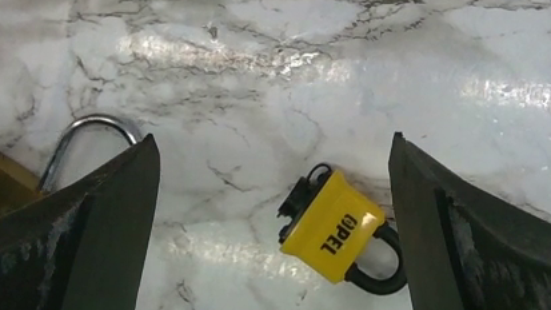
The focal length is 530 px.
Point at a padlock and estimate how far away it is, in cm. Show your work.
Pixel: (334, 223)
Opposite edges: (323, 275), (370, 200)
Span in pixels = √((370 - 323)² + (275 - 200)²) = 89 px
Real span ≈ 4.3 cm
Depth = focal length · real span / span in pixels = 530 · 4.3 / 89 = 25.6 cm
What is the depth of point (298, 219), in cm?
25.9
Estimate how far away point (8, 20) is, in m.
0.35
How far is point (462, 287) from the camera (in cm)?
8.6
